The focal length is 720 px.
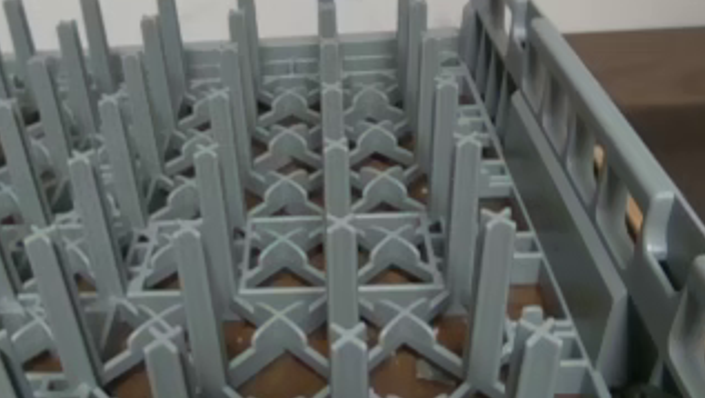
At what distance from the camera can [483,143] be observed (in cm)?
44.5

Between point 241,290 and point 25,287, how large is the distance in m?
0.104

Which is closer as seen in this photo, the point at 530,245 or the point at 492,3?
the point at 530,245

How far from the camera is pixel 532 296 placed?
34.5 cm

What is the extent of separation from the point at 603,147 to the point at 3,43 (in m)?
0.489

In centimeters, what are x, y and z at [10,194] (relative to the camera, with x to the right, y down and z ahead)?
(-19.3, -0.2, 38.7)

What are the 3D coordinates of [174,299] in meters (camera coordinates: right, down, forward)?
(-0.082, 0.046, 0.328)

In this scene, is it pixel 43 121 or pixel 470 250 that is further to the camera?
pixel 43 121

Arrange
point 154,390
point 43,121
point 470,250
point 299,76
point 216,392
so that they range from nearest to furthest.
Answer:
point 154,390
point 216,392
point 470,250
point 43,121
point 299,76

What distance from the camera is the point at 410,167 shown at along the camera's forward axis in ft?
1.384

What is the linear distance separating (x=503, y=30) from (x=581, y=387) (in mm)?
220

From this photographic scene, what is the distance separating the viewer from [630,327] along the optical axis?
0.274 m

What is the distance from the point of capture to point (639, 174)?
0.848 ft

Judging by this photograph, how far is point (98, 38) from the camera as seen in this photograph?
1.554 feet

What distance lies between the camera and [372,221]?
0.370 metres

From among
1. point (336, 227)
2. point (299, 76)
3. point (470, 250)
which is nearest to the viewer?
point (336, 227)

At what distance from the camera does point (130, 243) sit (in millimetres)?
361

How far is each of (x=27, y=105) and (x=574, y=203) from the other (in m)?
0.355

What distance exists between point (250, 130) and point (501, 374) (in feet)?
0.701

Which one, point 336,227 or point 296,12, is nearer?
point 336,227

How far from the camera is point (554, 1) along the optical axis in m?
0.600

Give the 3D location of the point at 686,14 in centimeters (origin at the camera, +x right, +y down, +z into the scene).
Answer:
(26.8, -15.1, 61.6)

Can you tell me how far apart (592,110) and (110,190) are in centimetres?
25.1
